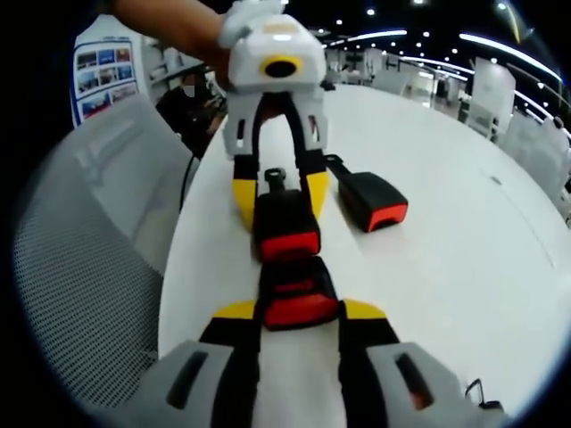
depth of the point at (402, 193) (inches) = 8.2
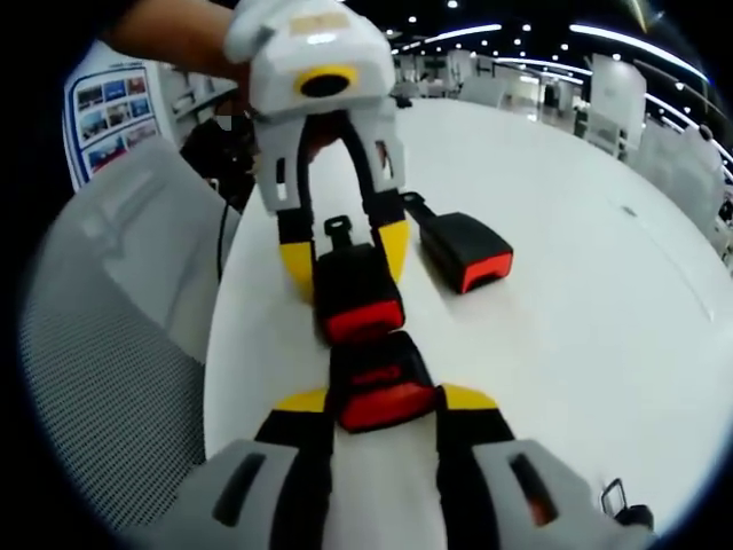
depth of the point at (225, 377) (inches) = 5.4
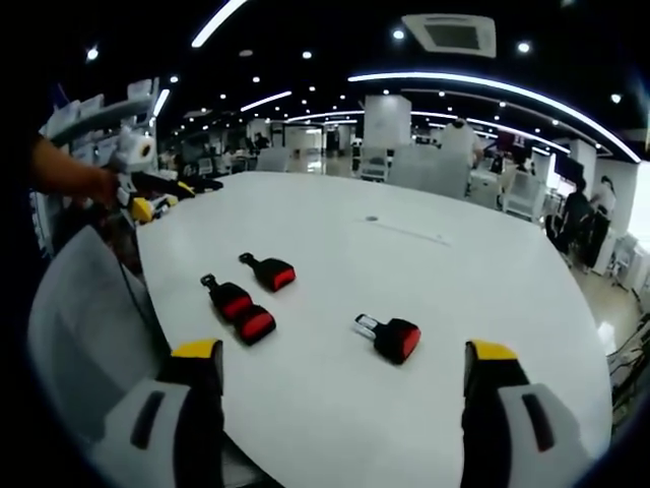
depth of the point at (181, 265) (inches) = 15.9
